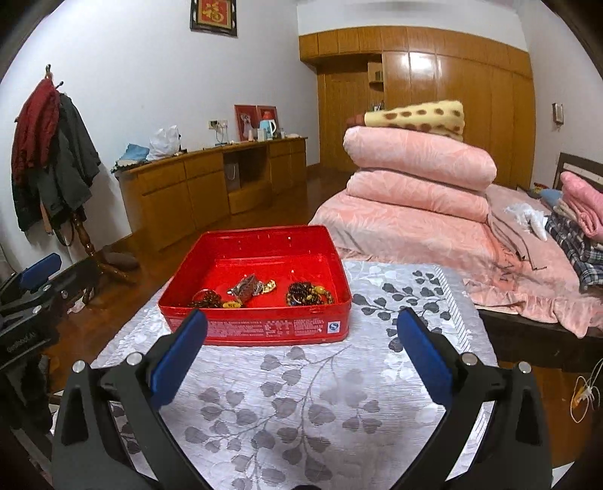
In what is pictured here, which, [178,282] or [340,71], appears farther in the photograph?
[340,71]

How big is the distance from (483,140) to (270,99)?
112.74 inches

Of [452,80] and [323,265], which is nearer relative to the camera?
[323,265]

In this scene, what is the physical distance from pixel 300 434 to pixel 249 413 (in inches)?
2.26

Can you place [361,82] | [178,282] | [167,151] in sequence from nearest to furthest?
1. [178,282]
2. [167,151]
3. [361,82]

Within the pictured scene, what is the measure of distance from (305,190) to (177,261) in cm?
173.6

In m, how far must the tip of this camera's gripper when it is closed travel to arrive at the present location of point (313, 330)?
0.151

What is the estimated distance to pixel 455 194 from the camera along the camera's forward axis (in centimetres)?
73.8

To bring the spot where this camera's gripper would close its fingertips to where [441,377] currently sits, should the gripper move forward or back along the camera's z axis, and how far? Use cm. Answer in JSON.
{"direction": "back", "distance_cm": 6.4}

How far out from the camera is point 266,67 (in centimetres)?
228.7

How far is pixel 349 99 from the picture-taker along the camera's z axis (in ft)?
10.381

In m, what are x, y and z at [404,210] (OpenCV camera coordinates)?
(0.401, -0.147, 0.841)

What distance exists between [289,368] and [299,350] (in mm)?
28

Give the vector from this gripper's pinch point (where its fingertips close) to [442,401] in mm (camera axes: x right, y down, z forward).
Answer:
(51, 20, -70)

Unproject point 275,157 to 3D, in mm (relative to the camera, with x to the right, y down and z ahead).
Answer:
(-283, -931, 2269)

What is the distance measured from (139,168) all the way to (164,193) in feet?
0.883

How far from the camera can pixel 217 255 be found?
1.509 feet

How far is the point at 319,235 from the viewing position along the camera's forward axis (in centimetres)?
44.9

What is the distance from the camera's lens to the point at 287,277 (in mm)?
413

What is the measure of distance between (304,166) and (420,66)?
2178mm

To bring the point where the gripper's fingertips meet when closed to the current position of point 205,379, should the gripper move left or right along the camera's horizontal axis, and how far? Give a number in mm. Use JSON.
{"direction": "left", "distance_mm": 117}

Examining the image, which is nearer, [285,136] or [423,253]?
[423,253]

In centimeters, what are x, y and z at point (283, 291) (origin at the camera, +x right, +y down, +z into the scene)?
(-3.1, 7.3, 37.7)

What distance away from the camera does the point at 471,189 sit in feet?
2.364

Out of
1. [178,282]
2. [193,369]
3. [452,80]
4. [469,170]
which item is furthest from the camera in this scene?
[452,80]

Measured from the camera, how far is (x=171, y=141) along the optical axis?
53.87 inches

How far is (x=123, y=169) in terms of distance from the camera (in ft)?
3.707
